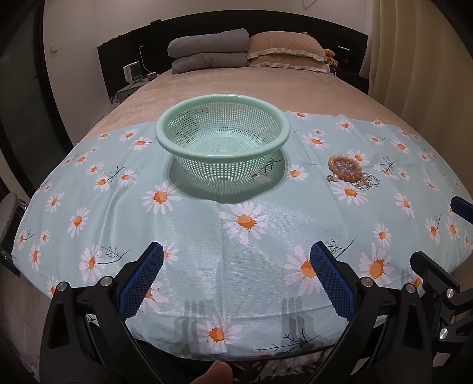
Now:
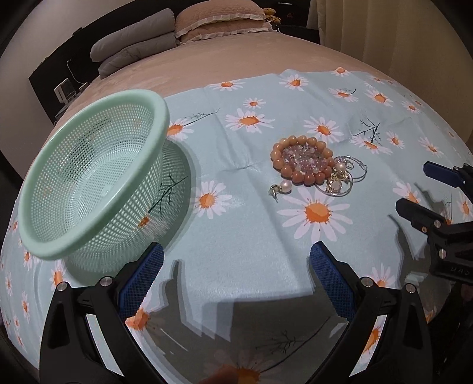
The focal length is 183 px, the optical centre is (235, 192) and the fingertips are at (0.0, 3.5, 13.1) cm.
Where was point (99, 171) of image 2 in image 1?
[211, 140]
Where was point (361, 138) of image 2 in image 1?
[380, 167]
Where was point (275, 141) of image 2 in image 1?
[330, 156]
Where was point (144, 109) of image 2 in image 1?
[265, 114]
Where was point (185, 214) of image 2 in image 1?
[281, 176]
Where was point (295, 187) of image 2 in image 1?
[339, 180]
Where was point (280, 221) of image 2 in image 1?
[332, 191]
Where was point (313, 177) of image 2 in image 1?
[349, 177]
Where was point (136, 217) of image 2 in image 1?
[249, 171]
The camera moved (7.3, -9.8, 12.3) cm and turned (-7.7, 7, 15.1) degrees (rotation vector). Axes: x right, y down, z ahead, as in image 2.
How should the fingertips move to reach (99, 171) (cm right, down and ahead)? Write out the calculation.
Same point in image 1: (211, 140)
Lens distortion: too large to triangulate
Depth by eye ≈ 20.5 cm
Right of the camera ≈ -19.4 cm
Down from the camera ≈ -3.0 cm
From the fingertips = (right, down, depth) − fingertips = (-19.4, -3.0, 20.5) − (0.0, 3.5, 13.1) = (-19.4, -6.5, 7.4) cm
Between the fingers? no
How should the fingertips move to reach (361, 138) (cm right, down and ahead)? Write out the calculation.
Same point in image 1: (380, 167)
Lens distortion: too large to triangulate
Depth by eye ≈ 20.2 cm
Right of the camera ≈ 17.4 cm
Down from the camera ≈ -7.6 cm
From the fingertips = (right, down, depth) − fingertips = (17.4, -7.6, 20.2) − (0.0, 3.5, 13.1) = (17.4, -11.1, 7.1) cm
Between the fingers? no
